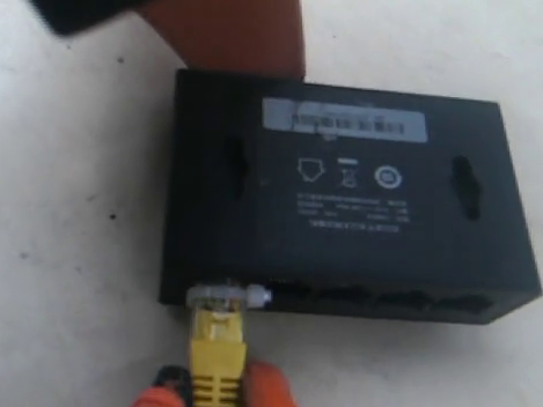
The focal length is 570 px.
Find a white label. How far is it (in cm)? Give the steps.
Location: (381, 124)
Opposite edges: (263, 113), (427, 128)
Size in pixels = sqrt((427 - 263)**2 + (128 - 113)**2) = 165 px
Actual size ~ 3.9 cm
Depth = focal length * actual size / size in pixels = 570 * 3.9 / 165 = 13.5 cm
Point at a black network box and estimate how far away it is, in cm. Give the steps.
Location: (361, 202)
Opposite edges: (169, 186), (522, 212)
Size in pixels = sqrt((522 - 169)**2 + (212 - 186)**2) = 354 px
Actual size ~ 7.9 cm
Depth = focal length * actual size / size in pixels = 570 * 7.9 / 354 = 12.7 cm
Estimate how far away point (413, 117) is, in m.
0.13
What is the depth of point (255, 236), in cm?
11.4
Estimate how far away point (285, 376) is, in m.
0.14
